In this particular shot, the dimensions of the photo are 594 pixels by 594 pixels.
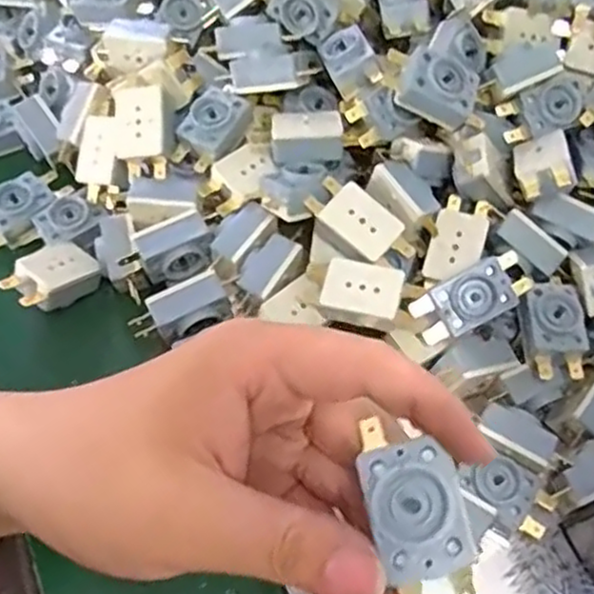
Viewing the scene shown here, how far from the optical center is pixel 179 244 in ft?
1.175

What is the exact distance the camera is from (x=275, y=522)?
0.189 m

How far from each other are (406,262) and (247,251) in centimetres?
8.3

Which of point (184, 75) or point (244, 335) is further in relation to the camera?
point (184, 75)

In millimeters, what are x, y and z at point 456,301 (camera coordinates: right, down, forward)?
(76, 2, 321)

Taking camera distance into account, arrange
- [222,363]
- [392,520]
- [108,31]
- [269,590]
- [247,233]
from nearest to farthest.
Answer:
[392,520] < [222,363] < [269,590] < [247,233] < [108,31]

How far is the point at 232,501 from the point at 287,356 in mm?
43

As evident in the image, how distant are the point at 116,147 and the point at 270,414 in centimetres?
23.1

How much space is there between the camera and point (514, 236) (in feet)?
1.130

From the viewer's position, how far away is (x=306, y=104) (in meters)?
0.389

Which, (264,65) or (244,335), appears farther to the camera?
(264,65)

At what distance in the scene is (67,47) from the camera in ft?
1.456

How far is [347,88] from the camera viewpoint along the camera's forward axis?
37.3 centimetres

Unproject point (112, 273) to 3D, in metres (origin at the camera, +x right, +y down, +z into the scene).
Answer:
(-0.098, -0.012, 0.380)

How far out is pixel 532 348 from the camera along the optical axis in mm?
315

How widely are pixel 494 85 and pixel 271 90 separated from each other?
11.9 cm

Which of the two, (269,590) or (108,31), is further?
(108,31)

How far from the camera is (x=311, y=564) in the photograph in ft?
0.608

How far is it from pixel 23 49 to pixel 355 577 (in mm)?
414

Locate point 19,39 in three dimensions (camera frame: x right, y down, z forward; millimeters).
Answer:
(-178, -167, 468)

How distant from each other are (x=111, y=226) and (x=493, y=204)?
208mm

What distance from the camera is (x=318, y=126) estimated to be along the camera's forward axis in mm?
372

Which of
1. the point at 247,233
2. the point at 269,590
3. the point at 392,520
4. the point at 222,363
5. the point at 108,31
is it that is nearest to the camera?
the point at 392,520
